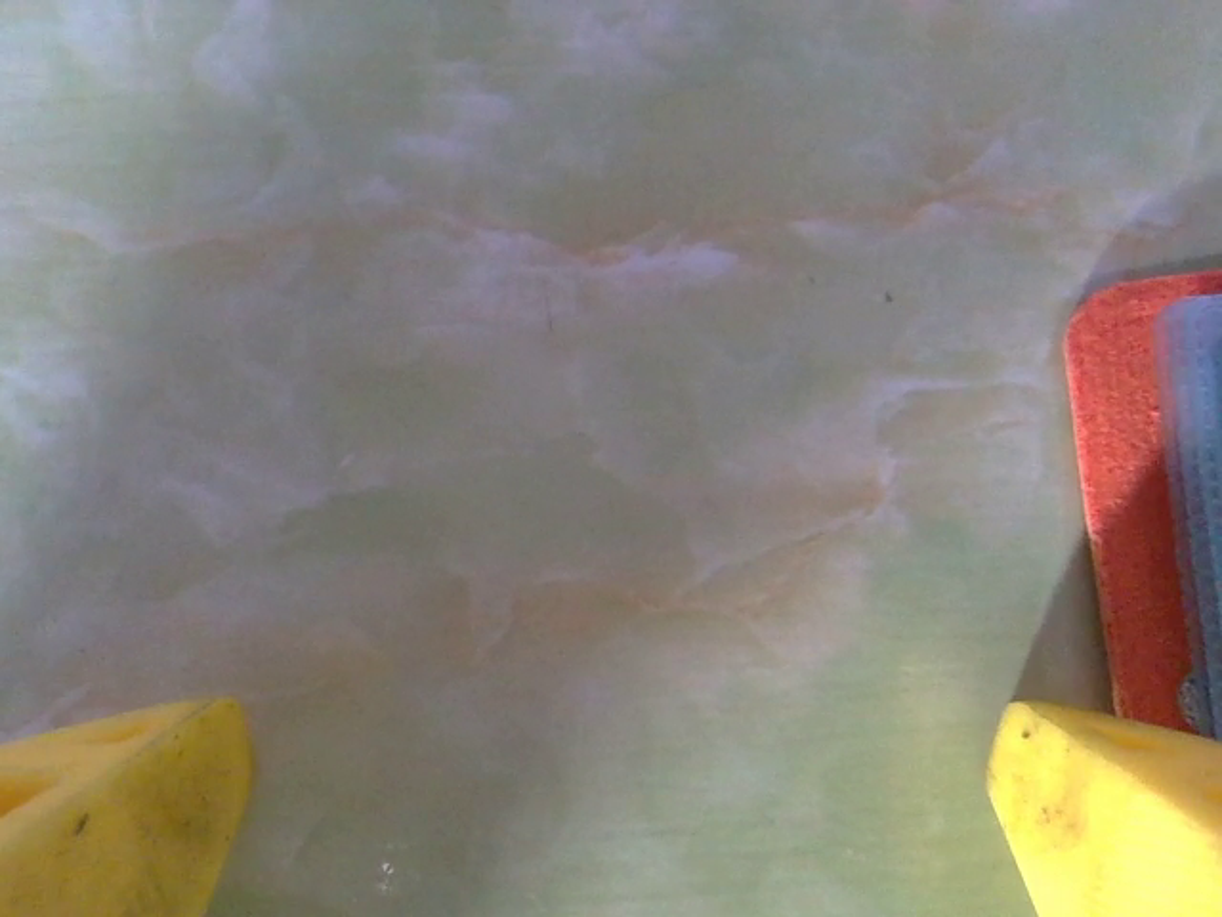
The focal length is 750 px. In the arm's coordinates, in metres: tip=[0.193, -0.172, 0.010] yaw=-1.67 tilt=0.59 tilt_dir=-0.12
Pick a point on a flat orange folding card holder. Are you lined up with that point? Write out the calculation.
Flat orange folding card holder: at (1123, 516)
Spot straight below the gripper: (619, 692)
Offset right in the image ≈ 0.062 m
Offset up in the image ≈ 0.023 m
Image right, in the arm's axes = (cos(yaw), sin(yaw)) = (cos(-1.67), sin(-1.67)) = (-0.099, -0.995)
Image up, in the arm's axes = (-sin(yaw), cos(yaw)) = (0.995, -0.099)
Move = offset right × image right + offset up × image up = 0.062 × (-0.099, -0.995) + 0.023 × (0.995, -0.099) = (0.017, -0.064) m
New position = tip + move = (0.193, -0.172) + (0.017, -0.064) = (0.210, -0.236) m
Length of the move = √(0.017² + (-0.064)²) = 0.066 m
Lined up (within 0.02 m)? 0.066 ≥ 0.02, so no
